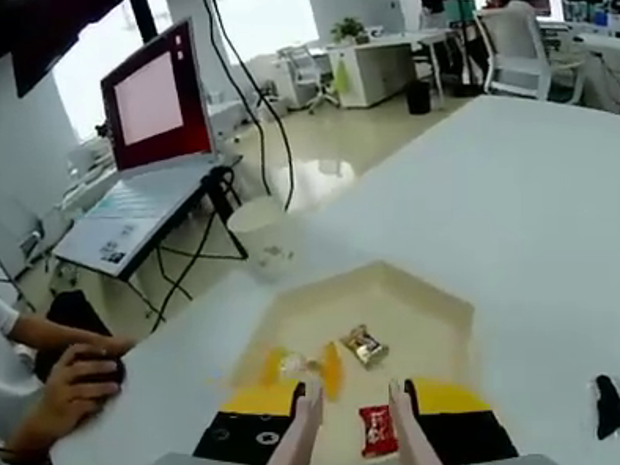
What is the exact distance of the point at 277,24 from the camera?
14.127 feet

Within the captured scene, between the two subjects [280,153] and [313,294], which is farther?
[280,153]

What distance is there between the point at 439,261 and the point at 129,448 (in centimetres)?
40.4

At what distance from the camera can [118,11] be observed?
2941mm

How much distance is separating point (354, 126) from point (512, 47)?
196.7cm

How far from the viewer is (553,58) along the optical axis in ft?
4.256

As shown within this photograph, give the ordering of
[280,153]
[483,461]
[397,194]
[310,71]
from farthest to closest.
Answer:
[310,71] > [280,153] > [397,194] > [483,461]

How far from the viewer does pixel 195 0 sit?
11.671 feet

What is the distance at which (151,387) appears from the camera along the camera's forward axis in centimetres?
32.3

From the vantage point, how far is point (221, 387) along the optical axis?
0.302 meters

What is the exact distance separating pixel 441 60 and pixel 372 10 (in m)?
2.418

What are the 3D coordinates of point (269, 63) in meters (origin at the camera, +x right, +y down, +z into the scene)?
(-0.635, -2.395, 4.295)

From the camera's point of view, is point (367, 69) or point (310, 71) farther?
point (310, 71)

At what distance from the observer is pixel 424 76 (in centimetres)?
402.3

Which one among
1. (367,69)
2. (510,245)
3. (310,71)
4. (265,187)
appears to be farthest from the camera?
(310,71)

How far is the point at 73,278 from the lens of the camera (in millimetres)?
2387

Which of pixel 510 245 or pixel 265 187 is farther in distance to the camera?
pixel 265 187

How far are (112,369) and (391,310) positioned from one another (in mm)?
337

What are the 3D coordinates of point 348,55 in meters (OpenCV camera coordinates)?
(0.378, -1.969, 3.309)

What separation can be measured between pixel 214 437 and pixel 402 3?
6.511 m

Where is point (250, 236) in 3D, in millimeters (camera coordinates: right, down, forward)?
(-68, 5, 376)

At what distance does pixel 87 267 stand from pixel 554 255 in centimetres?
61.5

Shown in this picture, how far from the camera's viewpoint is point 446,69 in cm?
358.1
